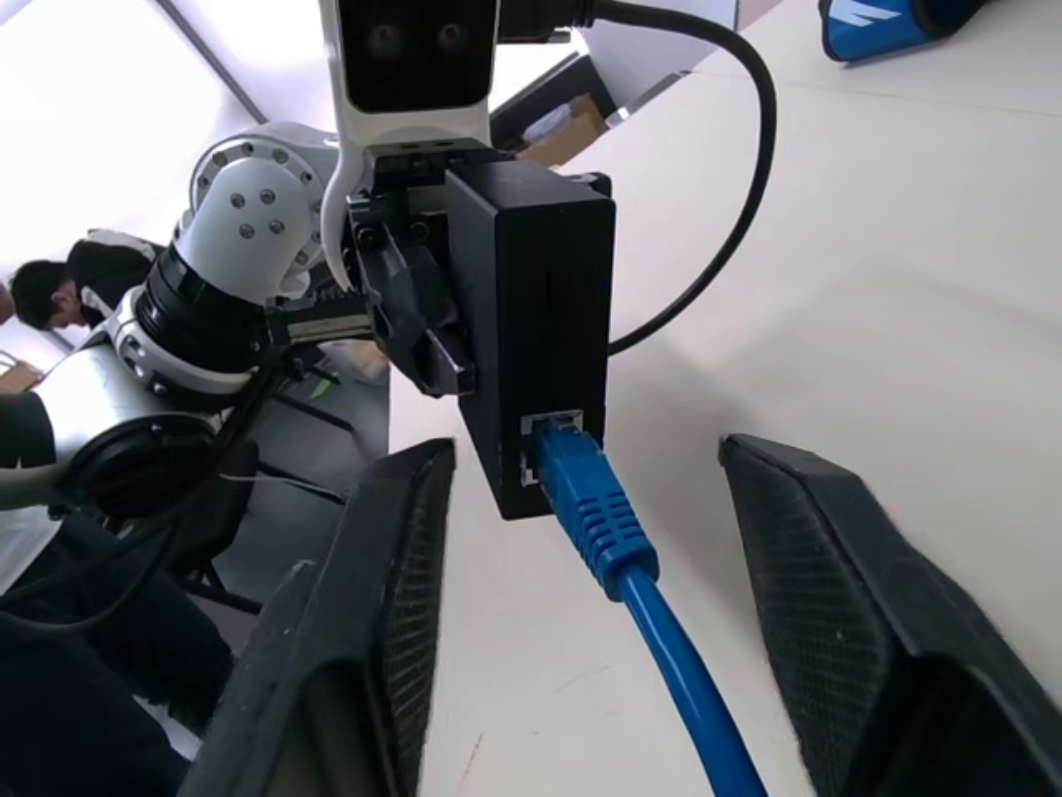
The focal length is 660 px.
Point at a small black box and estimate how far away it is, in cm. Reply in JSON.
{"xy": [533, 233], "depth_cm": 11.9}
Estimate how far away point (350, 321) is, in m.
0.22
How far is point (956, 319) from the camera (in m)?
0.24
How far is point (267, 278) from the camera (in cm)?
27.7
